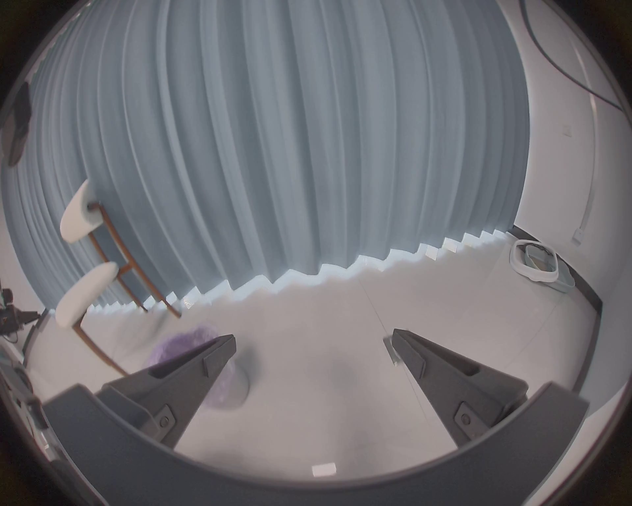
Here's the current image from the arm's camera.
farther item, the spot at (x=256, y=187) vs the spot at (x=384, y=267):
the spot at (x=384, y=267)
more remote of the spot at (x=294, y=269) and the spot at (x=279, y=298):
the spot at (x=294, y=269)
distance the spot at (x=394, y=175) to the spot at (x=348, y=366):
0.733 meters
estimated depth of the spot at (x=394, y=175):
0.620 meters
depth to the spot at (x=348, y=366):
0.492 meters
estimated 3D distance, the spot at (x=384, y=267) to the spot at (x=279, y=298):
0.549 meters
